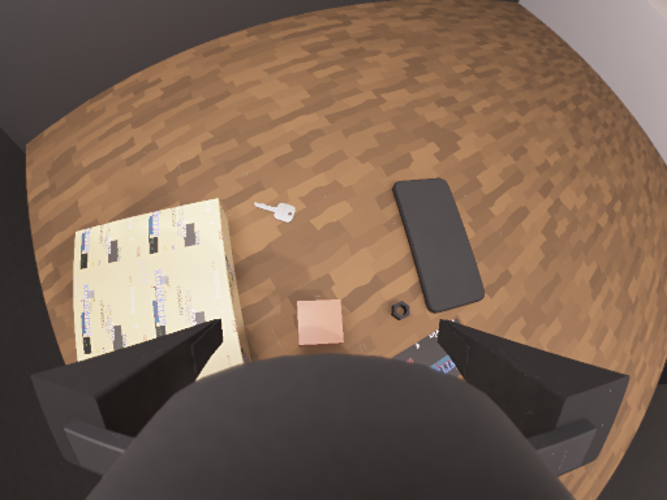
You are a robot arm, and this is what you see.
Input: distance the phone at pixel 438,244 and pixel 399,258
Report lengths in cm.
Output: 4.6
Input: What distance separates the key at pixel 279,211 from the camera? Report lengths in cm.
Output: 31.1
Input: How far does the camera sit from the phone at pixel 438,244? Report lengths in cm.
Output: 31.8
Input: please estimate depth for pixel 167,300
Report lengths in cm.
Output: 22.3
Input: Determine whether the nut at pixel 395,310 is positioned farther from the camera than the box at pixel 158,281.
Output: yes
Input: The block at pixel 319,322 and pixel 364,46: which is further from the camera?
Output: pixel 364,46
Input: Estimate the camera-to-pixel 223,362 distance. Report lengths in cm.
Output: 21.4
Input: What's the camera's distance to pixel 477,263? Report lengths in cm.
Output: 32.6
